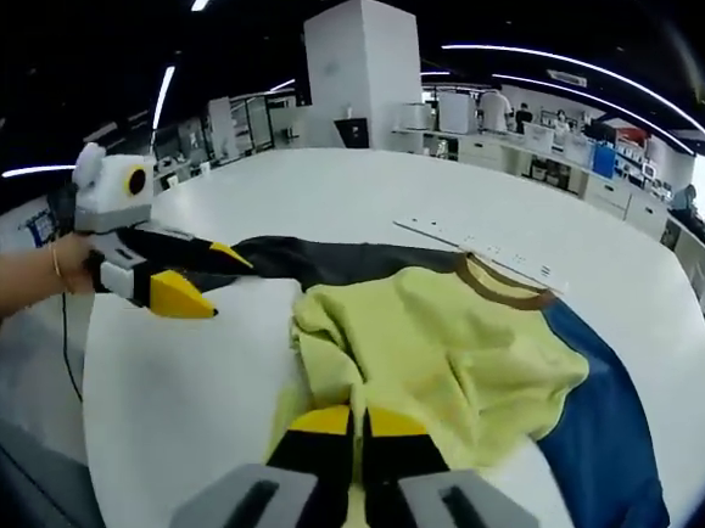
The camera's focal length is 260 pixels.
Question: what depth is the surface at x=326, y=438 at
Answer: 0.08 metres

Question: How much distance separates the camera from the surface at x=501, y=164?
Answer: 1.74 metres

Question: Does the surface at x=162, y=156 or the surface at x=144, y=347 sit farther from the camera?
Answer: the surface at x=162, y=156

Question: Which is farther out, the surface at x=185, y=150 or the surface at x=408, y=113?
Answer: the surface at x=185, y=150

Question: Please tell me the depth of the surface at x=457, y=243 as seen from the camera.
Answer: 0.36 metres

